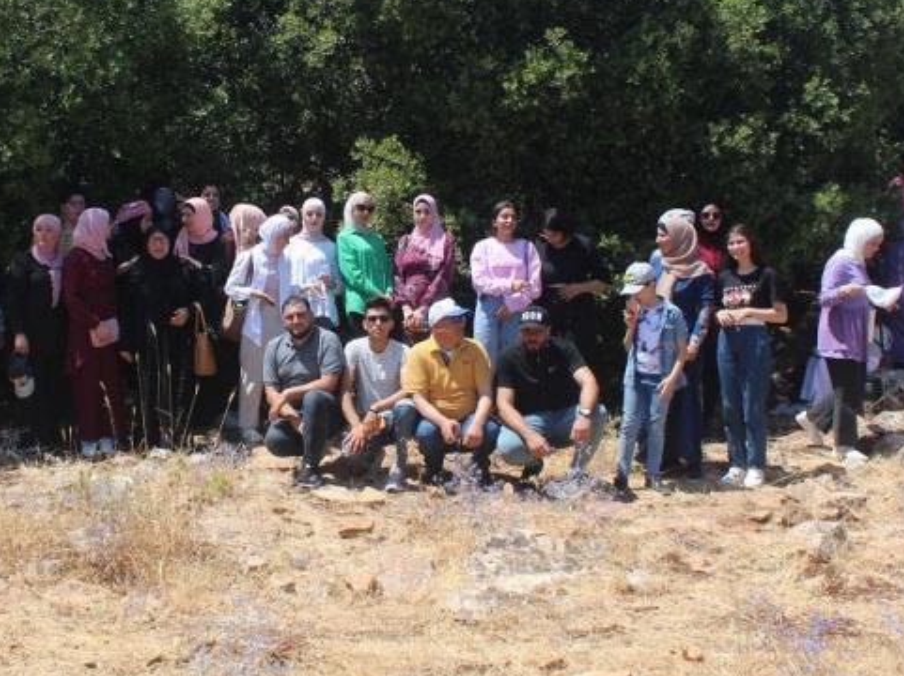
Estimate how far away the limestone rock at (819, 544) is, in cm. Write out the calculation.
Opposite edges: (790, 537), (849, 537)
Physical size ≈ 29.6 cm
Size in the image = 849 - 790 = 59 px
Focal length ≈ 1400 px
Depth = focal length · physical size / size in the image = 1400 · 29.6 / 59 = 702.4 cm
